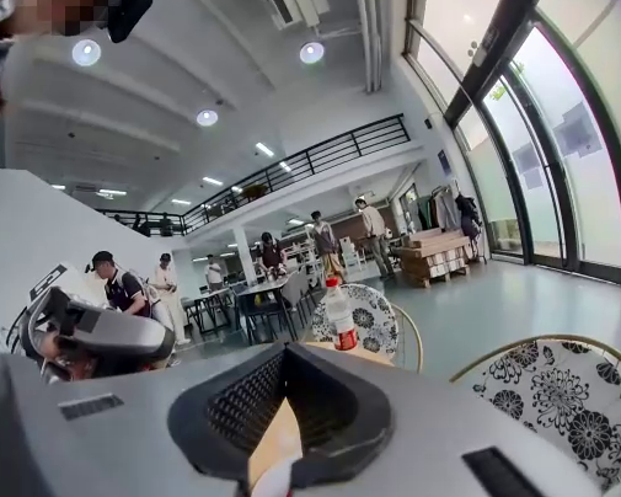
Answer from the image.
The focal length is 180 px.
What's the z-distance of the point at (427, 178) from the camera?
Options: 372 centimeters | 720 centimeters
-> 372 centimeters
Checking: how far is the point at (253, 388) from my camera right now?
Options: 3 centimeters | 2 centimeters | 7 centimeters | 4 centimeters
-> 7 centimeters
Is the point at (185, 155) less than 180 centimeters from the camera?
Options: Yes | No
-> No
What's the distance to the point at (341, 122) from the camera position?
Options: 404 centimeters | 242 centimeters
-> 404 centimeters
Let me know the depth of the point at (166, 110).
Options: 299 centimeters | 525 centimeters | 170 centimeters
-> 299 centimeters
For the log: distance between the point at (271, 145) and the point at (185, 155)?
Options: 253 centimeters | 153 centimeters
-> 253 centimeters
